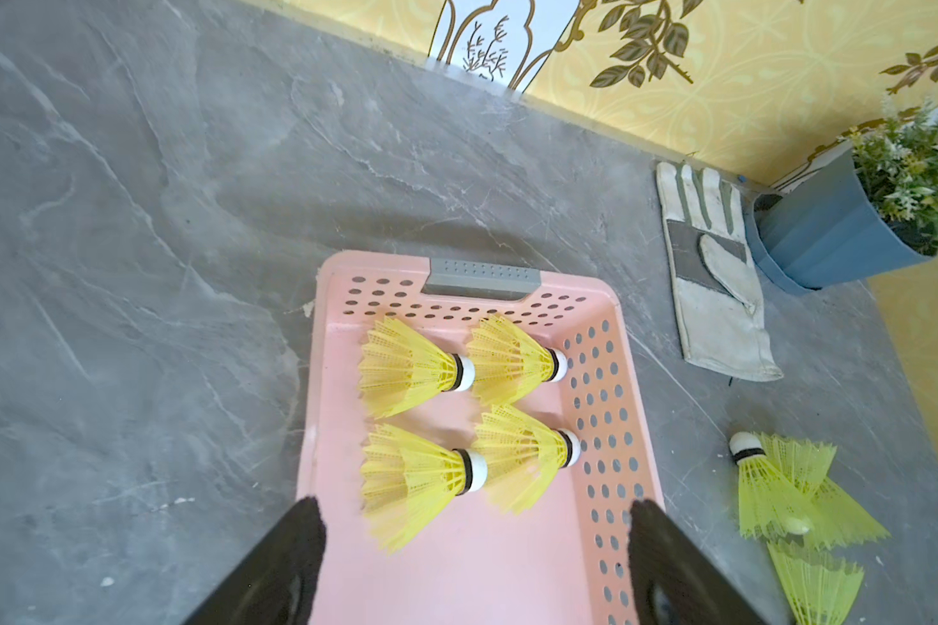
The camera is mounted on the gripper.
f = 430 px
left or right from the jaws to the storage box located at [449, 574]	Left
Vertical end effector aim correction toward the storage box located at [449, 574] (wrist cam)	Down
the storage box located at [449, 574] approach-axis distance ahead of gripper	4.1 inches
